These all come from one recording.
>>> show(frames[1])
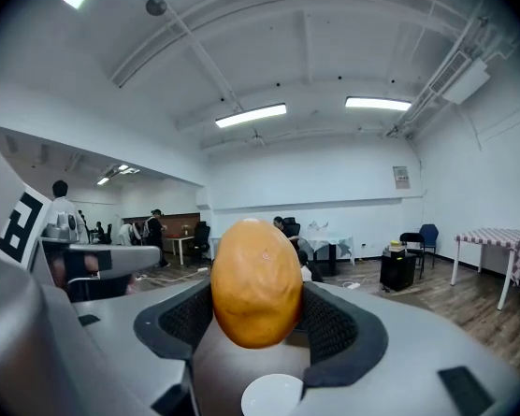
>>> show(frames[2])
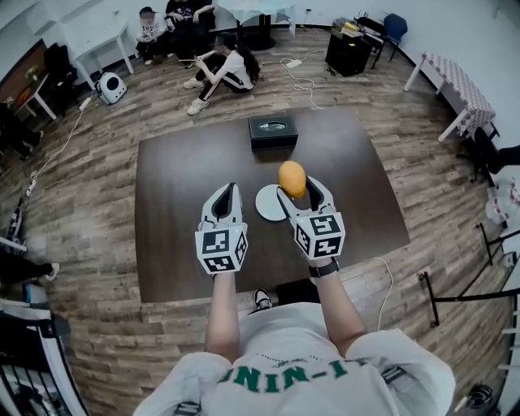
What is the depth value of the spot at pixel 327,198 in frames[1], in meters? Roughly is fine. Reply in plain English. Roughly 3.3 metres.
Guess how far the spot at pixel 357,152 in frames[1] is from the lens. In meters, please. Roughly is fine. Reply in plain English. Maybe 3.1 metres.
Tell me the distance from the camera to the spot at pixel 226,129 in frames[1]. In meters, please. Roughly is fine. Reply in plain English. Somewhere near 3.4 metres.
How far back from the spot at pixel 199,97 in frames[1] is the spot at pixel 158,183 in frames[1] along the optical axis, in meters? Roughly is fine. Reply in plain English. The spot at pixel 158,183 in frames[1] is farther by 2.4 metres.
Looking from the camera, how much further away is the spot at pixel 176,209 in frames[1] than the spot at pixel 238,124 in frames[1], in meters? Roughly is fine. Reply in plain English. Roughly 1.2 metres farther from the camera.
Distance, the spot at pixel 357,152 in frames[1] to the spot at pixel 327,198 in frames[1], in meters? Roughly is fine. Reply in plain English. Somewhere around 1.5 metres.
